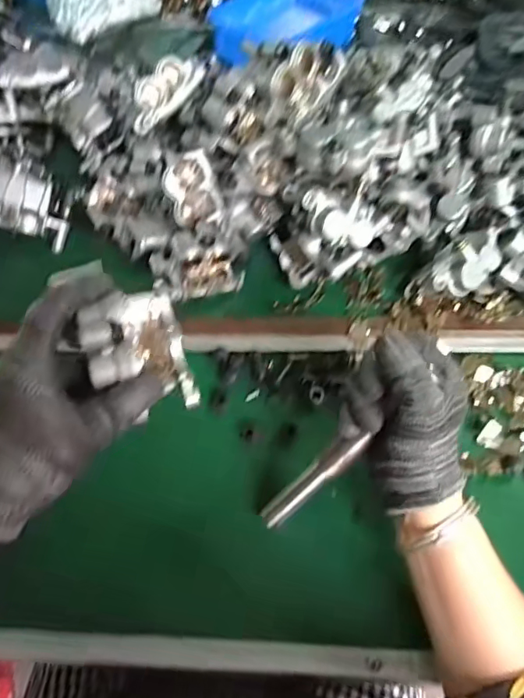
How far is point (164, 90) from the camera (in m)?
0.522
